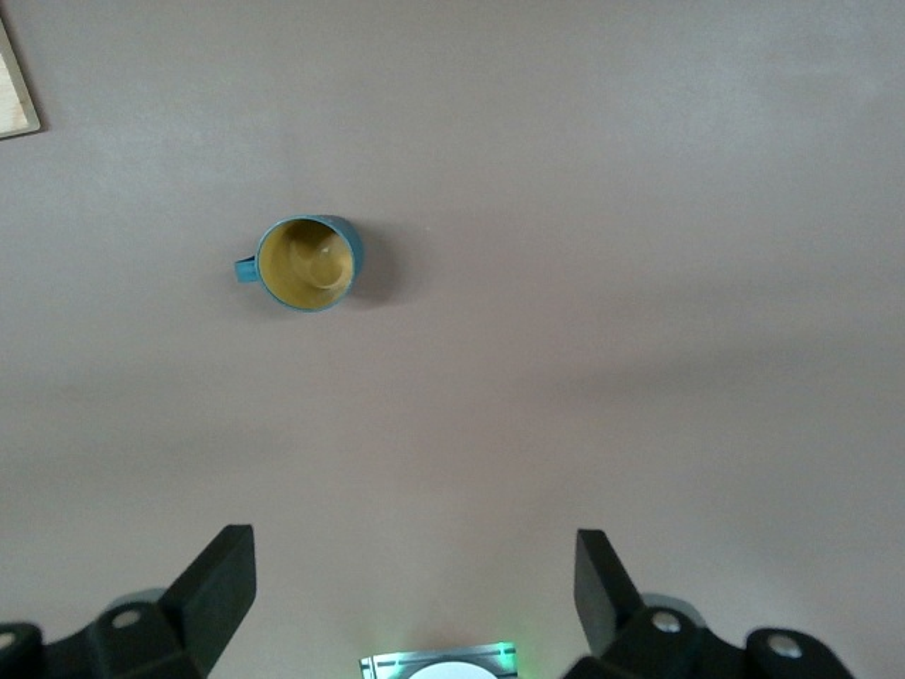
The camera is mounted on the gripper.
the cup approach-axis distance ahead of gripper:
15.9 in
L/R offset from the gripper to the cup:
left: 5.4 in
up/down move to align with the cup (tool frame):
up: 3.7 in
